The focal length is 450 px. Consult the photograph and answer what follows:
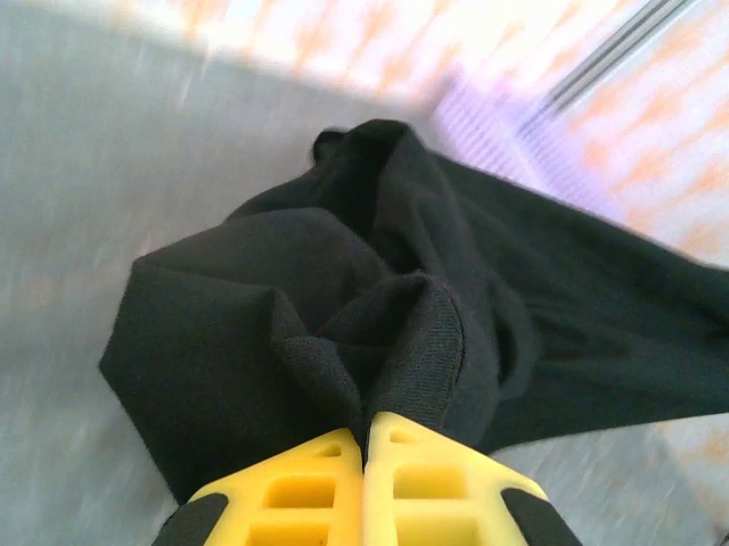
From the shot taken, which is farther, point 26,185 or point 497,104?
point 497,104

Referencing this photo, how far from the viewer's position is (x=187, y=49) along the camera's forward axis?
1.608 feet

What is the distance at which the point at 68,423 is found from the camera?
271 millimetres

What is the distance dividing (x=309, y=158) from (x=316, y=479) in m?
0.473

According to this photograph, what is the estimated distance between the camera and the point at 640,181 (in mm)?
730

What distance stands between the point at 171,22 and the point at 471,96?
43.7 cm

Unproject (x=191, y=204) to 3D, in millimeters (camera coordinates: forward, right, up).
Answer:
(395, -148, 62)

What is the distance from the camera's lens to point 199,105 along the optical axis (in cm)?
45.8

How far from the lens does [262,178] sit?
457 mm

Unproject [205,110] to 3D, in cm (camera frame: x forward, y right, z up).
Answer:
(45.9, -15.8, 16.8)

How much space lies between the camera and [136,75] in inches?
16.99

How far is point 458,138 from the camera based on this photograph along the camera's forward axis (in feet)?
2.232

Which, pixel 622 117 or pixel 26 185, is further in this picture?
pixel 622 117

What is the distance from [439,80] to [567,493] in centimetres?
59.6

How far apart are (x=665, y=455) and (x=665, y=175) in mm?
422

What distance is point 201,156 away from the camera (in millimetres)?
427

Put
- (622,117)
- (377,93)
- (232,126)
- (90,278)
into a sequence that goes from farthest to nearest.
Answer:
(622,117)
(377,93)
(232,126)
(90,278)
